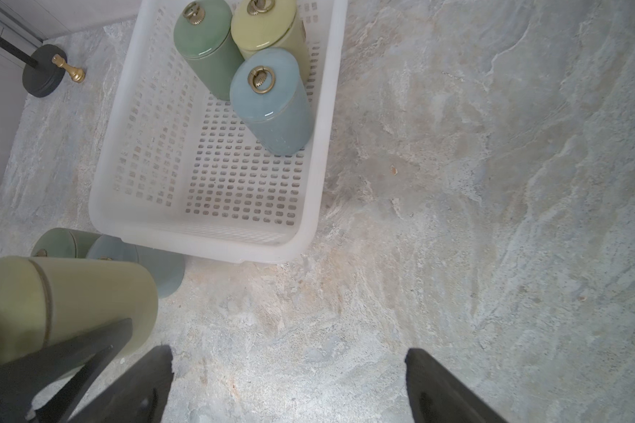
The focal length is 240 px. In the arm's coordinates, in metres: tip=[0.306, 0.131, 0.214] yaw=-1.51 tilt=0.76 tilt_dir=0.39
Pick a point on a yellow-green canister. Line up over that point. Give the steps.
Yellow-green canister: pixel (74, 300)
Spot straight below the gripper: (340, 308)
Error right in the image ≈ -0.137 m
Error up in the image ≈ 0.016 m
Image right, in the arm's axes = (cos(yaw), sin(yaw)) = (cos(-1.51), sin(-1.51)) = (0.061, -0.998)
Image up, in the arm's axes = (-sin(yaw), cos(yaw)) = (0.998, 0.061)
Move = error right · image right + error up · image up = -0.137 · (0.061, -0.998) + 0.016 · (0.998, 0.061) = (0.008, 0.138) m
Goal = tip + move = (0.306, 0.131) + (0.008, 0.138) = (0.314, 0.269) m
Distance to move = √(0.008² + 0.138²) = 0.138 m
Lined up before the move (within 0.02 m)? 0.138 ≥ 0.02, so no
